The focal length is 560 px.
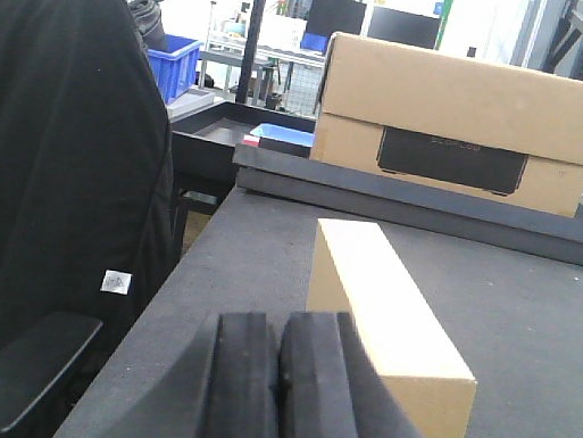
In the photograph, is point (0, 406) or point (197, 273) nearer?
point (0, 406)

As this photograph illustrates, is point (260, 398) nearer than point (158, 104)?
Yes

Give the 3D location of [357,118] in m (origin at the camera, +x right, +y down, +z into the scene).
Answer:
(0.110, -0.168, 0.938)

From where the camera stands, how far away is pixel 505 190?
97.9cm

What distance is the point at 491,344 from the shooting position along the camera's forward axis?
65.0 cm

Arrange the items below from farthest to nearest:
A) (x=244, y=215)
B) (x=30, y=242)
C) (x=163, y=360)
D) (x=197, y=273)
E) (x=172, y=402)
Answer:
1. (x=244, y=215)
2. (x=30, y=242)
3. (x=197, y=273)
4. (x=163, y=360)
5. (x=172, y=402)

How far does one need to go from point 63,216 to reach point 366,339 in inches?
23.38

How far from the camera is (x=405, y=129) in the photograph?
3.090 feet

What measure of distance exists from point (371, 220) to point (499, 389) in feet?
1.425

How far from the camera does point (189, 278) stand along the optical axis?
663 mm

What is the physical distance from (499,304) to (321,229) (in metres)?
0.386

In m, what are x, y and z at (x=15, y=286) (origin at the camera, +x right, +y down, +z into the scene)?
(-0.390, 0.094, 0.788)

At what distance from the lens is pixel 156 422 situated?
0.250ft

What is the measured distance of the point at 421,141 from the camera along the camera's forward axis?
0.955 metres

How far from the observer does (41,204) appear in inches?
30.52

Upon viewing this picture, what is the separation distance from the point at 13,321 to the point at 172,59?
0.932 meters

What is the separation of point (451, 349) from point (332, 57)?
669 mm

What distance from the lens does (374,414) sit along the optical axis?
3.23 inches

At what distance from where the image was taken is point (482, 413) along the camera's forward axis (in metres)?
0.525

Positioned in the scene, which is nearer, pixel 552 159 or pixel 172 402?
pixel 172 402

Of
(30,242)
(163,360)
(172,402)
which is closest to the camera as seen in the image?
(172,402)

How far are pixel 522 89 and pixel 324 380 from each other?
93.1cm

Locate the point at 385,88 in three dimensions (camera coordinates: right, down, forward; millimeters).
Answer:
(154, -215, 919)
